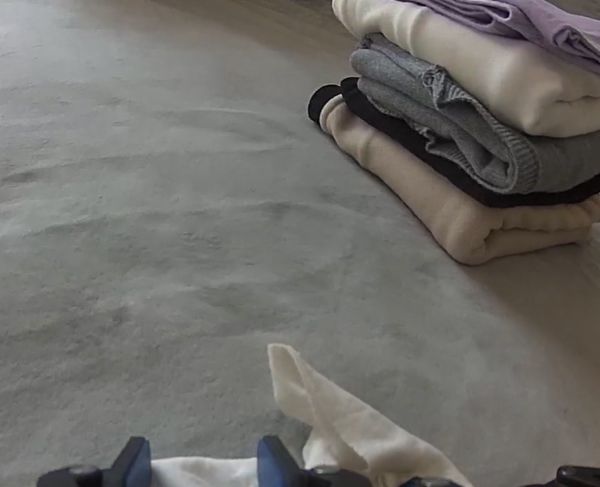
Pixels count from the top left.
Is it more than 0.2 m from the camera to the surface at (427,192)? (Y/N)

Y

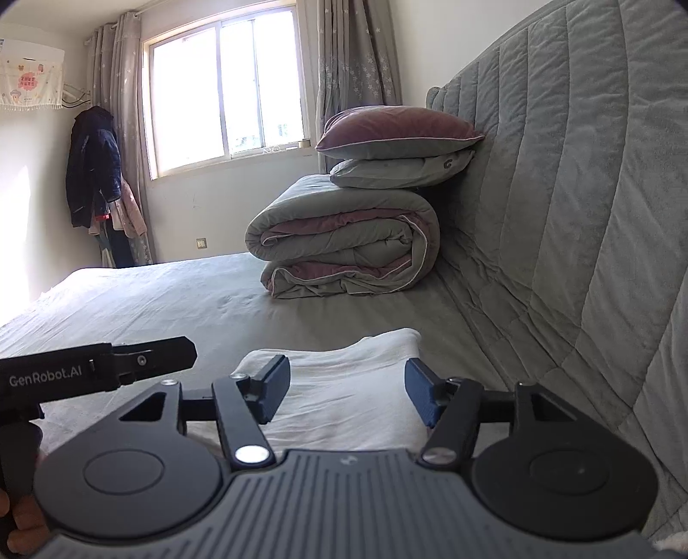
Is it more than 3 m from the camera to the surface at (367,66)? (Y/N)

N

